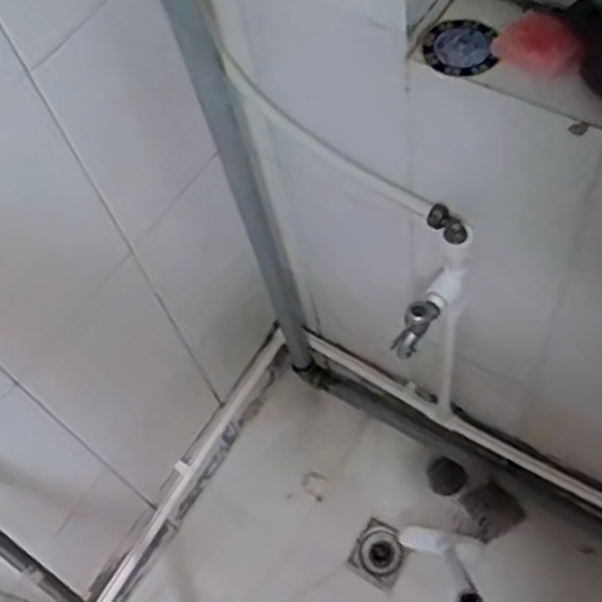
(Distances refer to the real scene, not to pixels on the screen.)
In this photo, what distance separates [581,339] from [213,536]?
87.1 cm

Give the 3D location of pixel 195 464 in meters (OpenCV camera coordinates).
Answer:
(-0.189, 0.294, 1.426)

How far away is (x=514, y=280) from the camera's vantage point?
914 millimetres

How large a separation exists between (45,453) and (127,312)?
0.671 feet

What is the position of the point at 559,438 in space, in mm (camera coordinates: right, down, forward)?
(430, 228, 1249)

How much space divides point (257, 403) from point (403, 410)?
0.368 meters

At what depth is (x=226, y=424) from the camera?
4.779ft

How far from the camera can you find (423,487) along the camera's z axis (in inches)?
58.98

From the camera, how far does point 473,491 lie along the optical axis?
1.506 m

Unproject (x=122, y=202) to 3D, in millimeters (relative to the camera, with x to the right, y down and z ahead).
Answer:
(-208, -116, 912)

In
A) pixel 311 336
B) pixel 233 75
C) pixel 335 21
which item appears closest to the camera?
pixel 335 21

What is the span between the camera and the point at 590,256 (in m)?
0.799

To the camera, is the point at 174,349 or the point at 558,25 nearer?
the point at 558,25

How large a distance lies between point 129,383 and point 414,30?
0.675 metres

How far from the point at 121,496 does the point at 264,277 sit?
0.424 metres

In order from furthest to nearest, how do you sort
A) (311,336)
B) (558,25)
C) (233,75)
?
(311,336) > (233,75) > (558,25)

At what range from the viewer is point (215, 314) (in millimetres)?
1191

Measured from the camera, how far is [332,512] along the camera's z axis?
4.908 feet

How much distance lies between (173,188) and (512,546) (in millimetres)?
929

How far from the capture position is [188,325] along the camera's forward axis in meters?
1.165

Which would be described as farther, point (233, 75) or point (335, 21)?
point (233, 75)

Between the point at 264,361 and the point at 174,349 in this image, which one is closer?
the point at 174,349

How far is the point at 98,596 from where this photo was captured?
4.436ft
